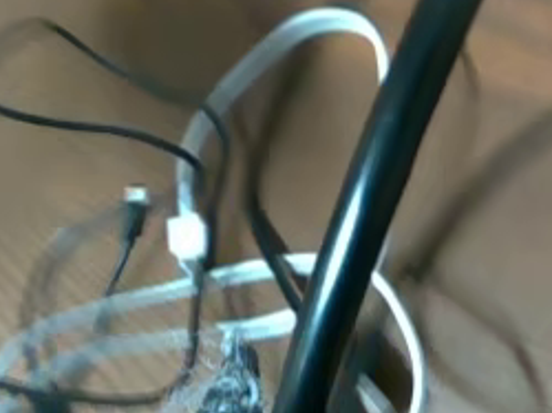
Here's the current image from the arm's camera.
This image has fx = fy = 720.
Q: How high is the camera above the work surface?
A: 21.3cm.
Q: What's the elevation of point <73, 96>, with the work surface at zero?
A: 0.0cm.
